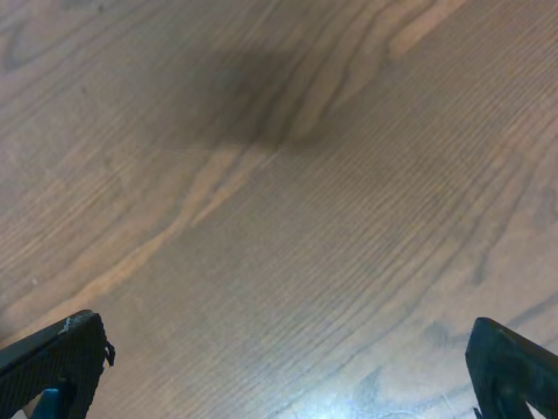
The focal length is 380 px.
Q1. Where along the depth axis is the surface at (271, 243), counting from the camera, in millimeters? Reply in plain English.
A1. Estimated at 312 millimeters.

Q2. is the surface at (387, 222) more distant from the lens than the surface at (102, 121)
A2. No

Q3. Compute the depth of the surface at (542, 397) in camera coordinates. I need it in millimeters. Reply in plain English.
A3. Close to 67 millimeters.

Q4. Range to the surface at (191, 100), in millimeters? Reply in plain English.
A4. Roughly 342 millimeters.

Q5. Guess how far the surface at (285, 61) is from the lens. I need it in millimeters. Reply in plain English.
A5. I'd estimate 334 millimeters.

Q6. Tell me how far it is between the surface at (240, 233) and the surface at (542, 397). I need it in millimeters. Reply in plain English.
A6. It's about 263 millimeters.

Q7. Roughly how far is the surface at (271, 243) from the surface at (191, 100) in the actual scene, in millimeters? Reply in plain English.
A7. 150 millimeters

